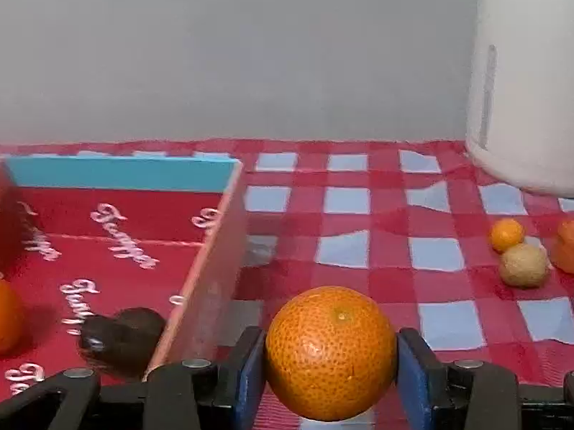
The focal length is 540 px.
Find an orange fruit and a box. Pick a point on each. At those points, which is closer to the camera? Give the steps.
Orange fruit: pixel (330, 345), depth ≈ 12.6 cm
Box: pixel (86, 235), depth ≈ 32.7 cm
Comparison: 12.6 < 32.7
Answer: orange fruit
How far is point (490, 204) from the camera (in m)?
0.36
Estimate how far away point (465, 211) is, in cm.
35.7
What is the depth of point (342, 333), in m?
0.13
